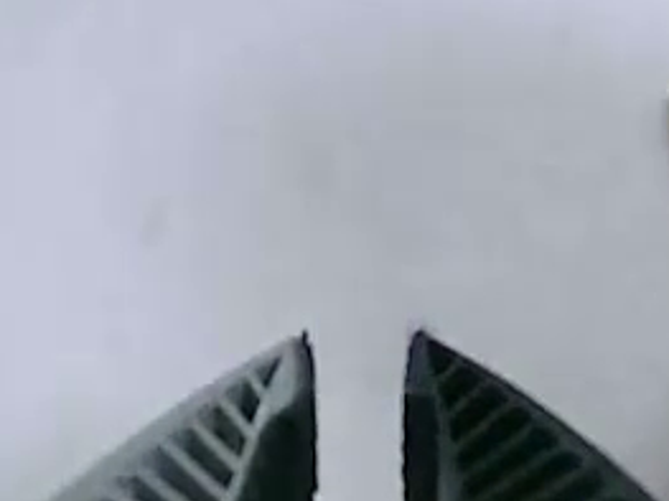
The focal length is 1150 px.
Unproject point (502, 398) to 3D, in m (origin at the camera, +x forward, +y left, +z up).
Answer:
(0.119, -0.017, -0.015)

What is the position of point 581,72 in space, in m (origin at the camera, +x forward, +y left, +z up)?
(0.248, -0.054, 0.039)

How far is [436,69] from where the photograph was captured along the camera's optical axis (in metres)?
0.258

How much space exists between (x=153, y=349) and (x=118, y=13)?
9.6 centimetres

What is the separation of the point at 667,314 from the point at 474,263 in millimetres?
39

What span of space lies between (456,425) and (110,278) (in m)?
0.149

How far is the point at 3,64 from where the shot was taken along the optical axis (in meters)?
0.291

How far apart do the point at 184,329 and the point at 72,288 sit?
0.029 meters

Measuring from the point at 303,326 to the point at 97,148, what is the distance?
73 millimetres

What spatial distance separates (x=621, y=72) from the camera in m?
0.246

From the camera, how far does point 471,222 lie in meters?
0.237

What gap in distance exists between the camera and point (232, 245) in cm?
24.9

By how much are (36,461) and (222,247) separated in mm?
56

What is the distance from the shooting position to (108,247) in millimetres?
256

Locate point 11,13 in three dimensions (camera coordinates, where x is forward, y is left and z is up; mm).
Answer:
(299, 84, 62)

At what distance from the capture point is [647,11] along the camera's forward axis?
252 millimetres

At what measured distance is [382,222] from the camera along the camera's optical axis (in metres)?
0.242

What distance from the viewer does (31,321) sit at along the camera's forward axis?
0.252 m
